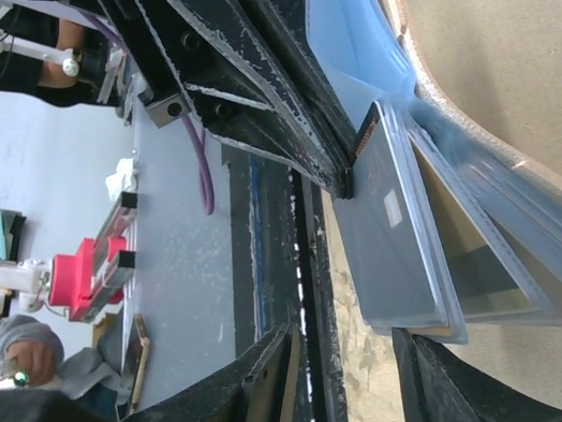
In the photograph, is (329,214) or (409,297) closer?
(409,297)

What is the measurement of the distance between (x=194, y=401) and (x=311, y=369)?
250mm

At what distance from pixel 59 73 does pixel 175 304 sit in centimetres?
143.5

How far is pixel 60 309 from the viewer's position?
1152 mm

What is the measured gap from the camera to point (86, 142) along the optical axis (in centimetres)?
303.3

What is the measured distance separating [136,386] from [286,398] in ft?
2.045

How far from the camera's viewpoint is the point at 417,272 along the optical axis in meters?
0.113

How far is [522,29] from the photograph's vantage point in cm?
20.2

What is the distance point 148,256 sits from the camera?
75.6 centimetres

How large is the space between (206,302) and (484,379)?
0.435 meters

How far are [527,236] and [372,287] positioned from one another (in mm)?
58

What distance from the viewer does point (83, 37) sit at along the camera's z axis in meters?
1.782

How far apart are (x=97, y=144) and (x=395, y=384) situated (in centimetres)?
305.5

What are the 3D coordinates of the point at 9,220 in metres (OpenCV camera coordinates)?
(-1.447, 0.058, 2.747)

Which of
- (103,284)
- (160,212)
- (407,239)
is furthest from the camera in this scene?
(103,284)

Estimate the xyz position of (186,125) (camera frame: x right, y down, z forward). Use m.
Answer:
(-0.121, -0.111, 0.640)

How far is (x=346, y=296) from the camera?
0.973 ft

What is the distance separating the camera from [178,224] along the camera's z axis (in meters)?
0.625

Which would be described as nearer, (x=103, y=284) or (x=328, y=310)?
(x=328, y=310)

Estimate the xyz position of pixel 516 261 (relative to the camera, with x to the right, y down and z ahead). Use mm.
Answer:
(57, 12, 106)

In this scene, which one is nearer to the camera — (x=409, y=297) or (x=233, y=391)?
(x=233, y=391)

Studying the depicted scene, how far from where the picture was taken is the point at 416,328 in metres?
0.123

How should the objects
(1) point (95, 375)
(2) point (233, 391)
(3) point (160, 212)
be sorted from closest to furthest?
(2) point (233, 391) < (3) point (160, 212) < (1) point (95, 375)
